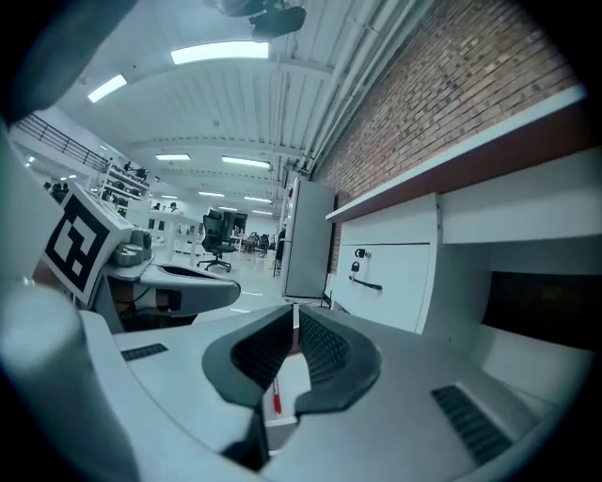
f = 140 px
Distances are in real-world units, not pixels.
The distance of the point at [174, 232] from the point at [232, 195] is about twelve feet.
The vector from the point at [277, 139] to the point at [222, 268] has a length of ten feet.
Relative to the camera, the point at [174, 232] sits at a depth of four feet.
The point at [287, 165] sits twelve feet from the camera.
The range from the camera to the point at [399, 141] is three feet.
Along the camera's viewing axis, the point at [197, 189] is fourteen feet out.
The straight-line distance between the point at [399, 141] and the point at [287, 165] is eleven feet.
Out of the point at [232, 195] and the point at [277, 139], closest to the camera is the point at [277, 139].
